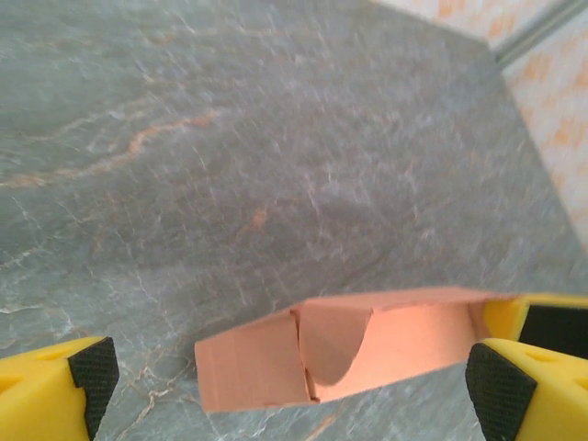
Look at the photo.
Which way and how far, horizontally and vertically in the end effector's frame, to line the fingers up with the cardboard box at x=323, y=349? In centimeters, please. 1 centimeter right / 4 centimeters down.
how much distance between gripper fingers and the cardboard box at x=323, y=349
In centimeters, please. About 5 centimeters.
